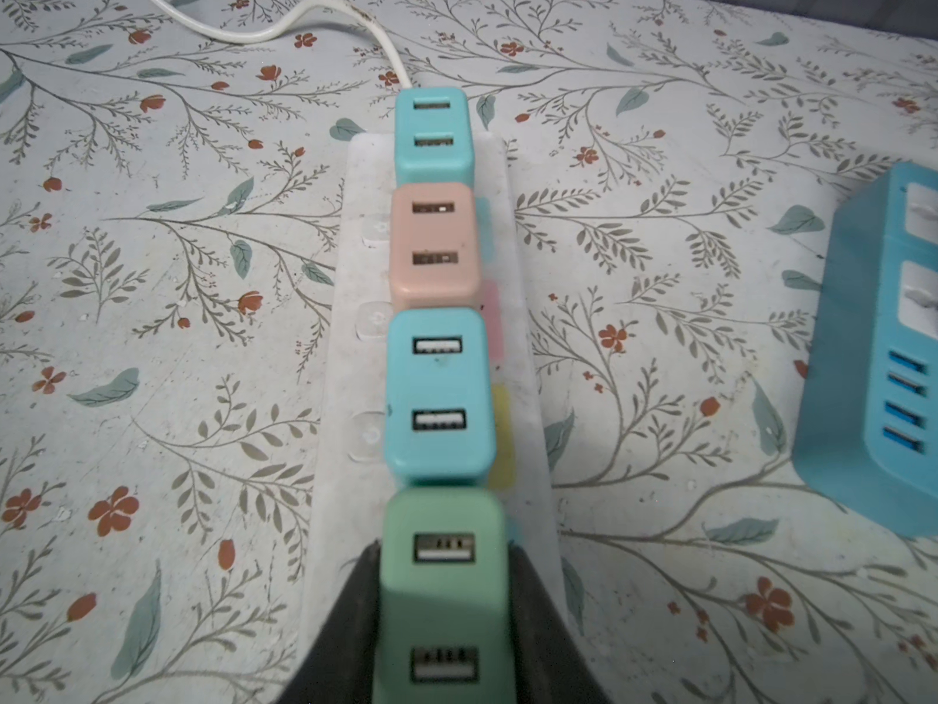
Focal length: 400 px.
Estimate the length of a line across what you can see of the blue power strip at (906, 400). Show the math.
Real span ≈ 15.8 cm
Edges: (894, 166), (914, 535)
Span in pixels = √((914 - 894)² + (535 - 166)²) = 370 px
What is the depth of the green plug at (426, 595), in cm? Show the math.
Real span ≈ 2.5 cm
Edges: (380, 595), (509, 595)
Span in pixels = 509 - 380 = 129 px
Depth = focal length · real span / span in pixels = 400 · 2.5 / 129 = 7.8 cm
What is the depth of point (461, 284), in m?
0.106
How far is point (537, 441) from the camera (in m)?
0.134
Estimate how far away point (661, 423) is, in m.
0.168
